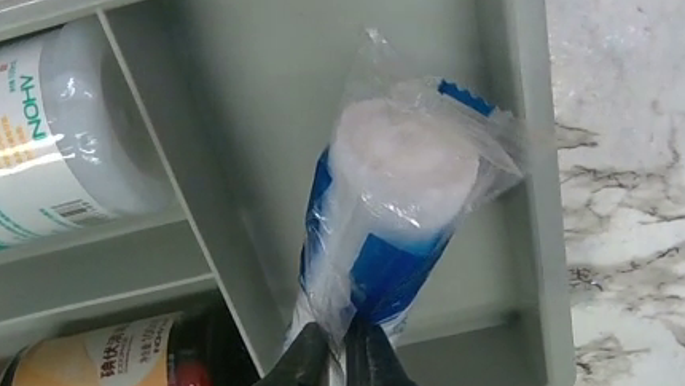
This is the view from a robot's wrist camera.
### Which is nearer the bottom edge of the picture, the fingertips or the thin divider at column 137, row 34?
the fingertips

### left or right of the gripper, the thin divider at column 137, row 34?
left

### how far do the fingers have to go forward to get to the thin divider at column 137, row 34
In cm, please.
4.7

